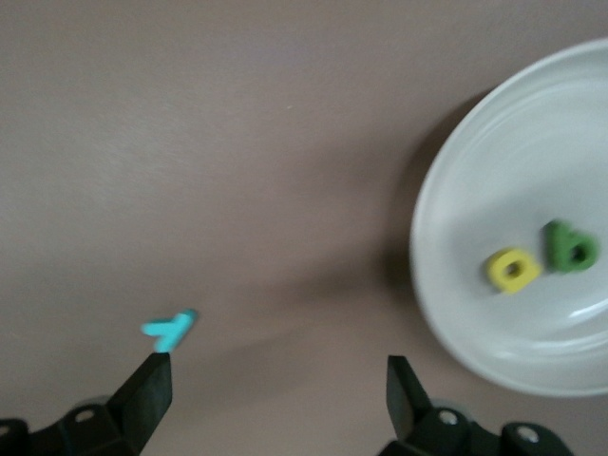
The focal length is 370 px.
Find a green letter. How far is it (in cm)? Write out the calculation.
Position in the image: (570, 248)
Endpoints: (569, 223), (573, 272)
Size in the image = sqrt((573 - 569)**2 + (272 - 223)**2) = 49 px
Physical size ~ 2.9 cm
Depth = focal length * physical size / size in the image = 370 * 2.9 / 49 = 21.9 cm
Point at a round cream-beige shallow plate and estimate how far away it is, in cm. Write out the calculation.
Position in the image: (446, 286)
Endpoints: (509, 79), (509, 388)
Size in the image = 388 - 79 = 309 px
Physical size ~ 17.6 cm
Depth = focal length * physical size / size in the image = 370 * 17.6 / 309 = 21.1 cm
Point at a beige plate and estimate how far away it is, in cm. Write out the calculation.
Position in the image: (446, 209)
Endpoints: (509, 79), (509, 388)
Size in the image = 388 - 79 = 309 px
Physical size ~ 17.6 cm
Depth = focal length * physical size / size in the image = 370 * 17.6 / 309 = 21.1 cm
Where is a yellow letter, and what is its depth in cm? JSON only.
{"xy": [512, 270], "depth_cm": 22.3}
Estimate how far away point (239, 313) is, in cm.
24.4
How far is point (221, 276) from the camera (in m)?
0.24
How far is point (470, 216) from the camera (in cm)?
21.8
